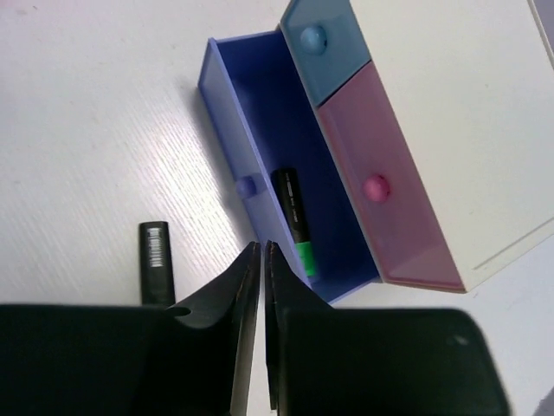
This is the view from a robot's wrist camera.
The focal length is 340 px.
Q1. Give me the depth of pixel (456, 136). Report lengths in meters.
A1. Roughly 0.217 meters from the viewpoint.

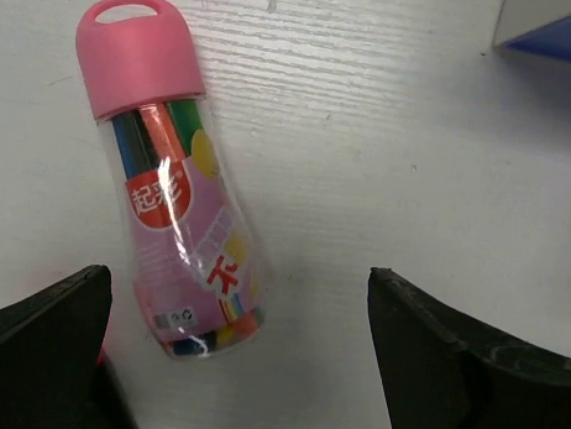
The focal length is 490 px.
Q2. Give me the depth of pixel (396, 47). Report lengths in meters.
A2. Roughly 0.204 meters from the viewpoint.

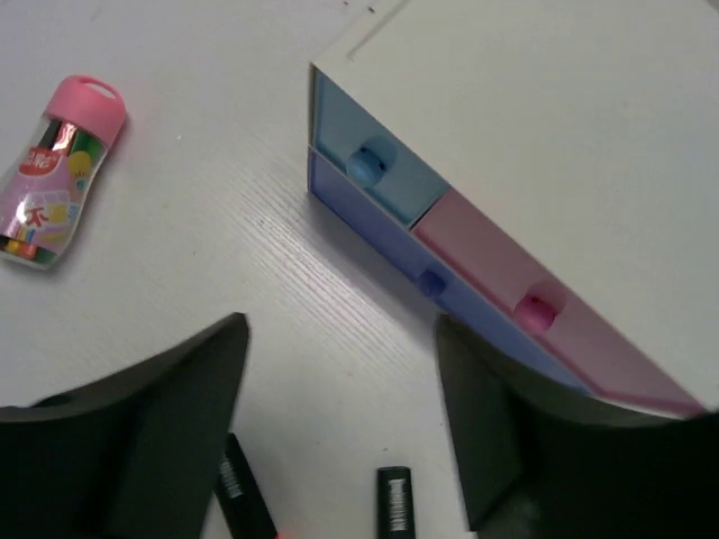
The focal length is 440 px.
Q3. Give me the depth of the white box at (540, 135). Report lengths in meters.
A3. Roughly 0.189 meters from the viewpoint.

